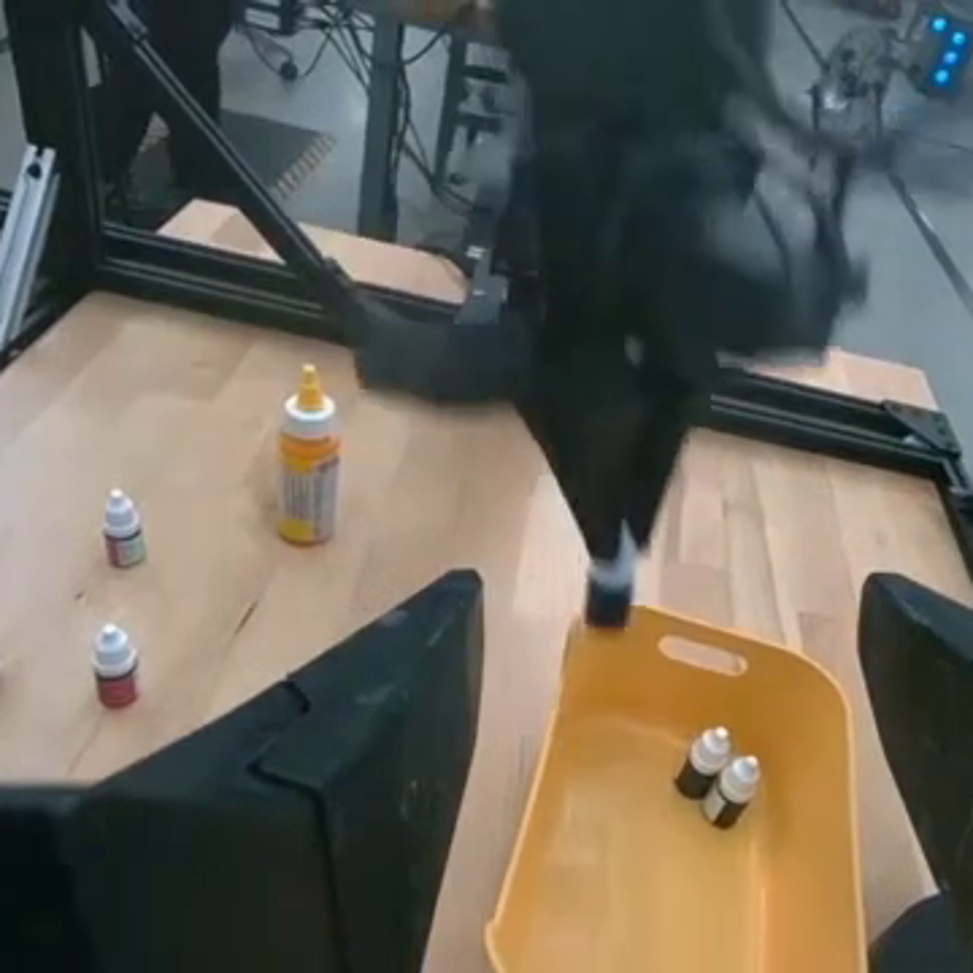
Question: In the picture, is the yellow bottle seen at (306, 417) further left or further right than the yellow tray seen at (644, 890)?
Answer: left

Question: Given the yellow tray seen at (644, 890), is the yellow bottle seen at (306, 417) down or up from it in the picture?
Answer: up

Question: Would going 100 millimetres forward take the gripper's fingertips beyond the yellow tray seen at (644, 890)? Yes or no?
Answer: No

